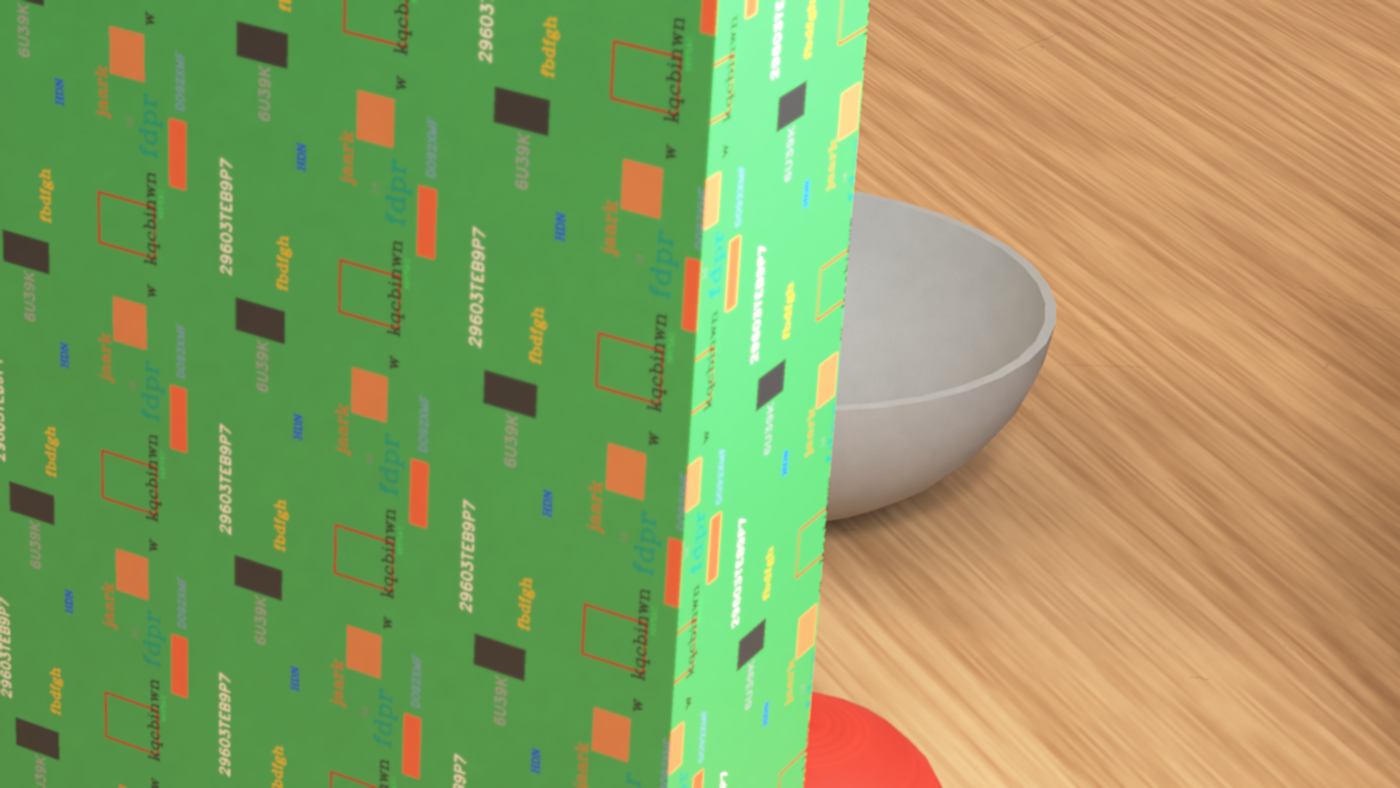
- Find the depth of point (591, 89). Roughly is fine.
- 57cm
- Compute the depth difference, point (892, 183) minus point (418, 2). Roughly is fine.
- 61cm
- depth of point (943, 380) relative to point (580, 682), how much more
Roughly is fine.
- 40cm
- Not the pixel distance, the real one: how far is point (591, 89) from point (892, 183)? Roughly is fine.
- 63cm
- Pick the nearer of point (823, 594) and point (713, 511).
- Point (713, 511)
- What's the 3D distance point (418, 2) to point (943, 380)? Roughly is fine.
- 45cm
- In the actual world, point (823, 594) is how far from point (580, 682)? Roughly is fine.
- 32cm
